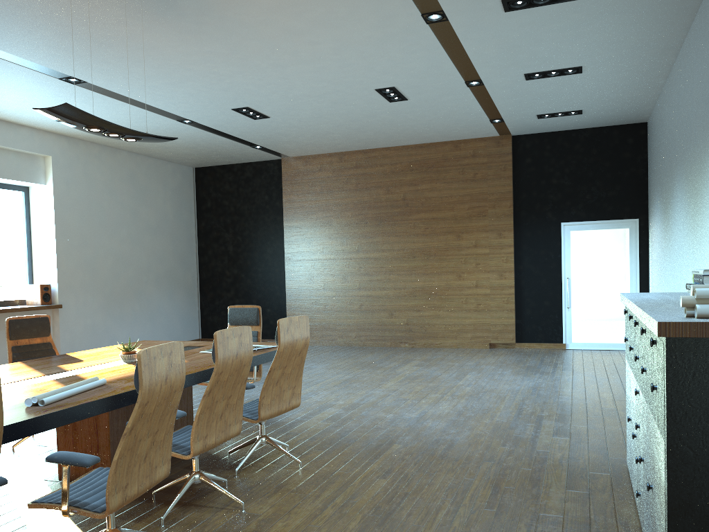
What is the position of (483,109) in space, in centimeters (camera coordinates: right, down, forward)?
(186, -266, 883)

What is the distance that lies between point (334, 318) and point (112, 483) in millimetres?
9196

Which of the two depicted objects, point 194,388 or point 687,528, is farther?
point 194,388

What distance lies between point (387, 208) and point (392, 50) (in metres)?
5.15

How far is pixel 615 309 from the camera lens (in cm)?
1024

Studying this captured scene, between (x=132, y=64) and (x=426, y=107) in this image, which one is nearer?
(x=132, y=64)

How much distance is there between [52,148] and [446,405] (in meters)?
7.27

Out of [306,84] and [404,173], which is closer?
[306,84]

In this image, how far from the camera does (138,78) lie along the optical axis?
702 cm

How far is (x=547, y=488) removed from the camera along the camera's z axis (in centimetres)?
399

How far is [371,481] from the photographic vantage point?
421 centimetres

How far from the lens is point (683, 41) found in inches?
249

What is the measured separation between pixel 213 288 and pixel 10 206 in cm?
438

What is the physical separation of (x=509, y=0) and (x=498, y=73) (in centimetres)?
204

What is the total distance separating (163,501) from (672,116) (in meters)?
6.86

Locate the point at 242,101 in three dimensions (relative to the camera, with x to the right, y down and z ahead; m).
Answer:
(-1.47, -2.54, 8.08)

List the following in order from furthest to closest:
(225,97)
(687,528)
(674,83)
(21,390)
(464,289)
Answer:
(464,289)
(225,97)
(674,83)
(21,390)
(687,528)

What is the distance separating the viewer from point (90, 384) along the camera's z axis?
3.57m

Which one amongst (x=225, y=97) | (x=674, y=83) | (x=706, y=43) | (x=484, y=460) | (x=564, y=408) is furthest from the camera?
(x=225, y=97)

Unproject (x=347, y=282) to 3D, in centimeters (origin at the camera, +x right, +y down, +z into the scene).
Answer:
(-13, -23, 1174)

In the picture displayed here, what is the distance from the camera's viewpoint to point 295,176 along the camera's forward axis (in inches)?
473

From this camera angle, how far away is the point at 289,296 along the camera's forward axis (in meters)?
12.2

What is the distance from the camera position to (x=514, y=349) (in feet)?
35.0
